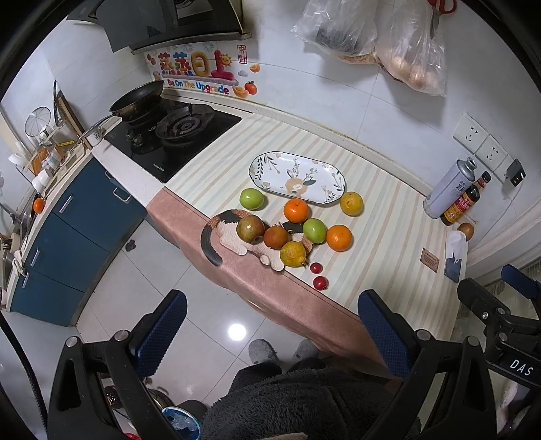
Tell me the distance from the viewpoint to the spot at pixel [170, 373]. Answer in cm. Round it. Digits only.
96
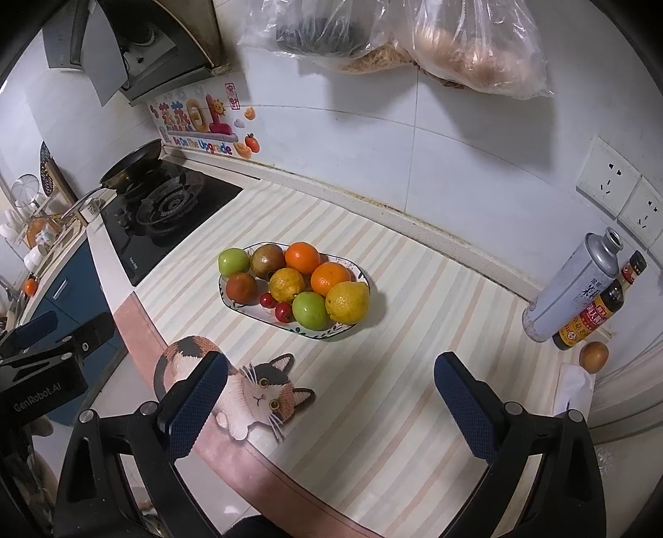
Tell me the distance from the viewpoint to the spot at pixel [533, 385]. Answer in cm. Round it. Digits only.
31
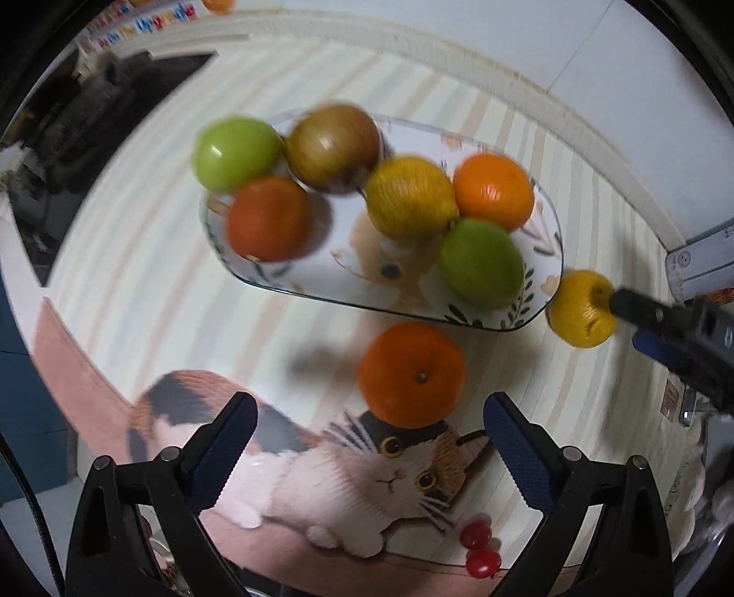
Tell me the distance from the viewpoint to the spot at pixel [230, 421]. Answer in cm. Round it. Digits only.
8
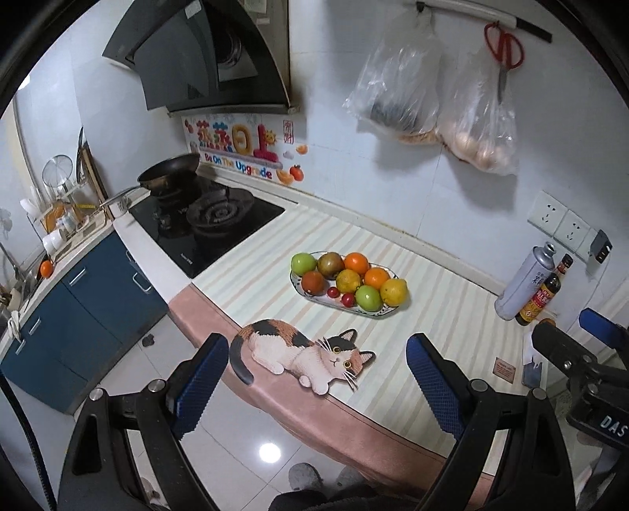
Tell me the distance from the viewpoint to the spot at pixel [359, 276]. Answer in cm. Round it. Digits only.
56
